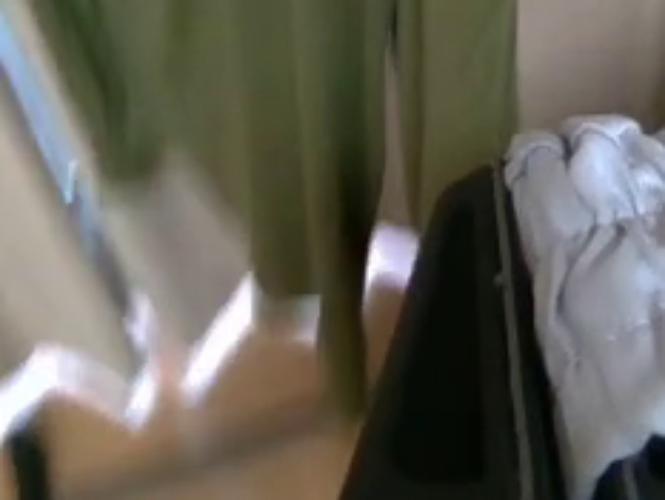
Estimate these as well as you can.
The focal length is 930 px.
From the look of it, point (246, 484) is 108.6cm from the camera.
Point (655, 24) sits 96.8cm from the camera.
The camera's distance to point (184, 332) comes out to 113.3cm.
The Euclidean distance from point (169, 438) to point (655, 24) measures 72.7cm.
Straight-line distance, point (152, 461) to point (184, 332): 15.1cm.
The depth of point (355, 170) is 46.7cm.
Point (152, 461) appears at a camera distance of 112.1cm.
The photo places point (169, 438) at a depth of 113.9cm.
